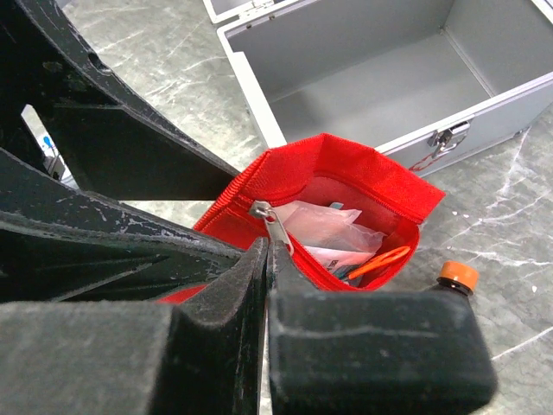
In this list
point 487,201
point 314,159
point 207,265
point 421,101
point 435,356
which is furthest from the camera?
point 421,101

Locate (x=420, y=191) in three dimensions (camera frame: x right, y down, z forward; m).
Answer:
(0.093, -0.009, 0.230)

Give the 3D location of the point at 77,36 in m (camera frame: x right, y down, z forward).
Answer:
(-0.074, -0.061, 0.121)

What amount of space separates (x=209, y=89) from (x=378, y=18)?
0.202 meters

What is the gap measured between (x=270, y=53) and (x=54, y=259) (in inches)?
10.86

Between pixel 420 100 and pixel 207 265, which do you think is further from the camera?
pixel 420 100

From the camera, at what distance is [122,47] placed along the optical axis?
443 mm

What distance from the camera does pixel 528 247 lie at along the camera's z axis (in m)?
0.314

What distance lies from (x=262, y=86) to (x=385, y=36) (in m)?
0.146

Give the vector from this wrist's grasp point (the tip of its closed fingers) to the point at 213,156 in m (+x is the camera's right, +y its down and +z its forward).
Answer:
(-0.029, -0.039, 0.007)

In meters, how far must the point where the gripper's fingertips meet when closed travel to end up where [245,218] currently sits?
0.018

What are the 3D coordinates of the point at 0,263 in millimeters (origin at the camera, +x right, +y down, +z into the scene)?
(-82, 17, 98)

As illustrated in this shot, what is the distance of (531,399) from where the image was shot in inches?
10.96

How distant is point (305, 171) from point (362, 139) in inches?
8.17

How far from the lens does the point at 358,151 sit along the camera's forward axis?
0.196 m

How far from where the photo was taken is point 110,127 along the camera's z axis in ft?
0.434

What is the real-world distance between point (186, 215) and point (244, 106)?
142 mm

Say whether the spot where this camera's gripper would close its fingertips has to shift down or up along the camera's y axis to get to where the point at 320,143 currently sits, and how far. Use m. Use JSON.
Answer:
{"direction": "up", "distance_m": 0.049}

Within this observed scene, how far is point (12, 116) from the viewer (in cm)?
11.5

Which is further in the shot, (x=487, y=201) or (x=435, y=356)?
(x=487, y=201)

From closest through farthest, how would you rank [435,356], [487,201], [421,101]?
[435,356]
[487,201]
[421,101]

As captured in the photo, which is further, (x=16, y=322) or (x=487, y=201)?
(x=487, y=201)

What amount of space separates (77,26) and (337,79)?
14.50 inches

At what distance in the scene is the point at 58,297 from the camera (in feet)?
0.354

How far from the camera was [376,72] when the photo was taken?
0.384 meters

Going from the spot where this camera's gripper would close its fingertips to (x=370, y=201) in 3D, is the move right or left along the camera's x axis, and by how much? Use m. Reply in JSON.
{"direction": "right", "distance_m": 0.058}

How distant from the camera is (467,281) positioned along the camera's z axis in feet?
0.923
